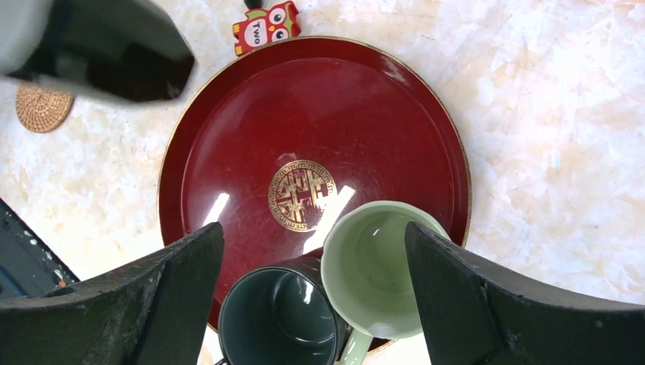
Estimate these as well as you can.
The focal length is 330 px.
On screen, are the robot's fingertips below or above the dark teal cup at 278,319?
above
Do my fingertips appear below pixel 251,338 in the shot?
no
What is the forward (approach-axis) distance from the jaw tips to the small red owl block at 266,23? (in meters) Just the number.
0.264
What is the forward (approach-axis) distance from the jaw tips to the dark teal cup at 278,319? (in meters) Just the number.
0.022
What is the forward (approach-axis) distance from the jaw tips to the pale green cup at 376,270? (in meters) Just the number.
0.050
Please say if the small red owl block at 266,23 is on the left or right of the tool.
left
